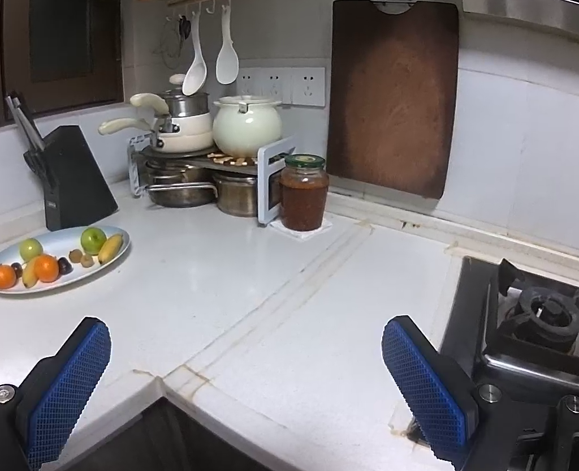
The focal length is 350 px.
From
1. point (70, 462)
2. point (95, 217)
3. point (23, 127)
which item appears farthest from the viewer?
point (95, 217)

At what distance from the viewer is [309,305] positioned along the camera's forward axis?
0.499 meters

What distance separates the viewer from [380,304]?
50.8cm

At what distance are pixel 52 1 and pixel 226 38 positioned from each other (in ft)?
1.552

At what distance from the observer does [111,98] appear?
2.707ft

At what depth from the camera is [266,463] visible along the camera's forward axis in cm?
29.3

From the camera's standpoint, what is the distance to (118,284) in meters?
0.512

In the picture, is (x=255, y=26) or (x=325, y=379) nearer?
(x=325, y=379)

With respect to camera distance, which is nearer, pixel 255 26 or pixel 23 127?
pixel 23 127

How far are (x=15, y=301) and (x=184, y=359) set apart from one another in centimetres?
31.9

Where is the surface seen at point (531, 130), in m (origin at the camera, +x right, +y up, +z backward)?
(0.470, 0.188, -0.525)

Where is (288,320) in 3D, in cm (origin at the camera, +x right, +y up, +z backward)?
(0.0, -11.5, -46.8)

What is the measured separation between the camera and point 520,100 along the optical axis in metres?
0.517

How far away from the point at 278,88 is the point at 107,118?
17.56 inches

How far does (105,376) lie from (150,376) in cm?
5.4

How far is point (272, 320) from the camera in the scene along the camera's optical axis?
466mm

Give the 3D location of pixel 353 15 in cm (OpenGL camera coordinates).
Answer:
(14.4, 44.4, -60.3)

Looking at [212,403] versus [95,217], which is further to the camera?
[95,217]

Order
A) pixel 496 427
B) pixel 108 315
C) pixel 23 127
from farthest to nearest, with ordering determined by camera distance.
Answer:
pixel 23 127 → pixel 108 315 → pixel 496 427

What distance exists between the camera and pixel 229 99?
707 mm

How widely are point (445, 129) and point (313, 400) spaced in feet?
1.733

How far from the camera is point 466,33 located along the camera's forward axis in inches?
20.48

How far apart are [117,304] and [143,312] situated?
0.048 m
